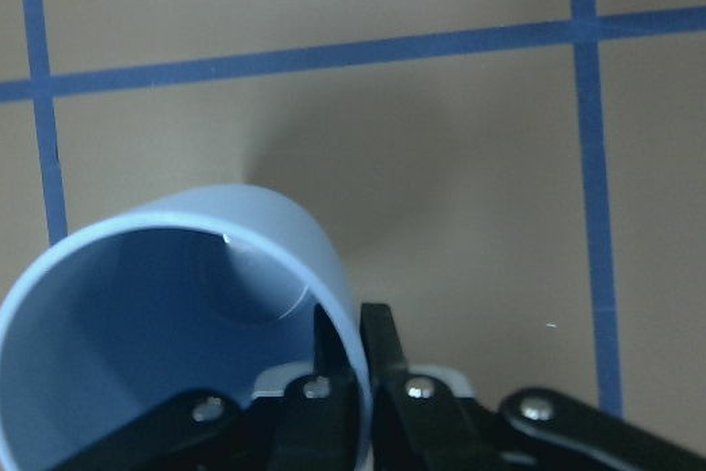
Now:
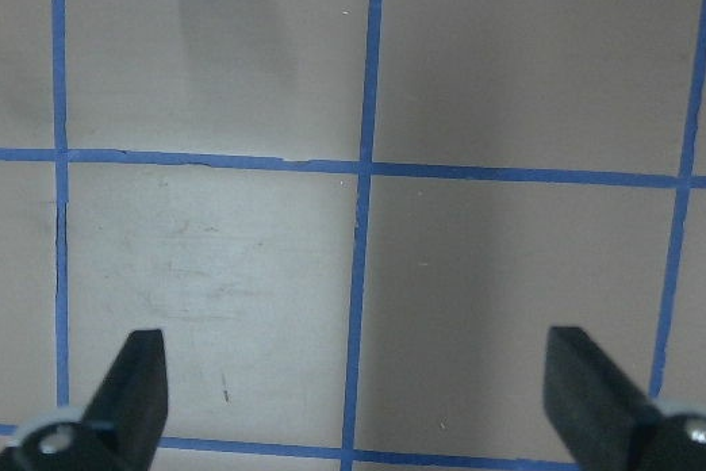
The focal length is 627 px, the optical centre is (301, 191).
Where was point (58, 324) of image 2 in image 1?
out of view
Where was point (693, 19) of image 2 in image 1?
out of view
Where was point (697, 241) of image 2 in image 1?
out of view
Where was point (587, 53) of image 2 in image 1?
out of view
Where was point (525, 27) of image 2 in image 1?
out of view
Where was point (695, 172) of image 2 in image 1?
out of view
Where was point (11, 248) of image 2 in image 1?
out of view
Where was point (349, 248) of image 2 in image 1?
out of view
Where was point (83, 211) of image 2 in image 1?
out of view
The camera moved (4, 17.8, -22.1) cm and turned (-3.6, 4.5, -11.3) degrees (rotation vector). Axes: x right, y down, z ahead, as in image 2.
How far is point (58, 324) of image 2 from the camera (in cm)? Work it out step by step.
In image 1: out of view, so can't triangulate
Depth by eye ≈ 51.1 cm
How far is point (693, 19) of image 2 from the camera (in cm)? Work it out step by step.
In image 1: out of view, so can't triangulate
Depth by eye ≈ 46.9 cm
